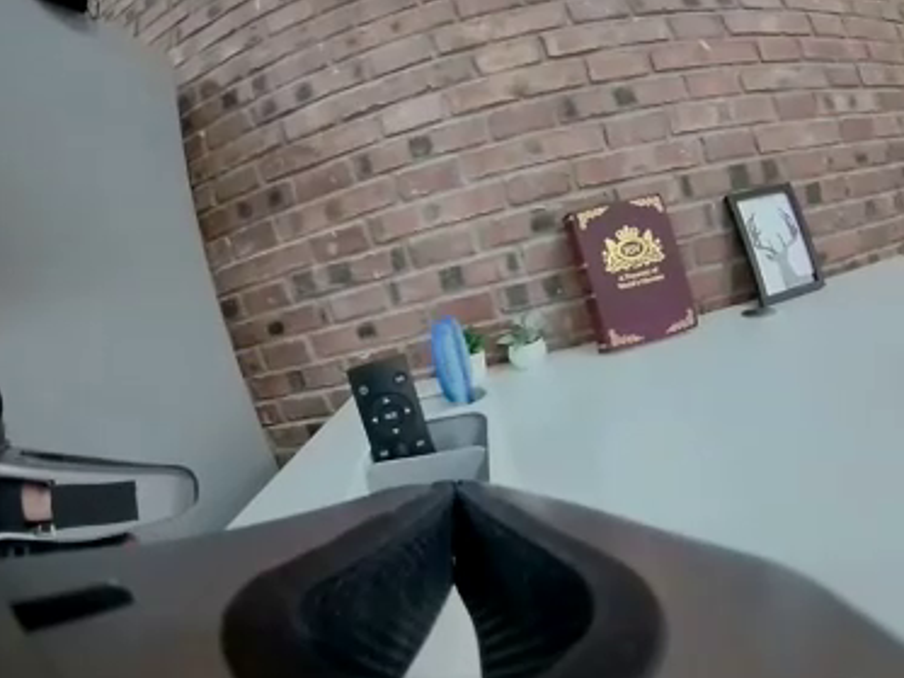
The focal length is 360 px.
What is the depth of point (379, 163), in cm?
62.4
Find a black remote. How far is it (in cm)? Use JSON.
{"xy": [386, 405], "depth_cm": 24.2}
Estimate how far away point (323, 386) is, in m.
0.706
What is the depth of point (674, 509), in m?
0.226
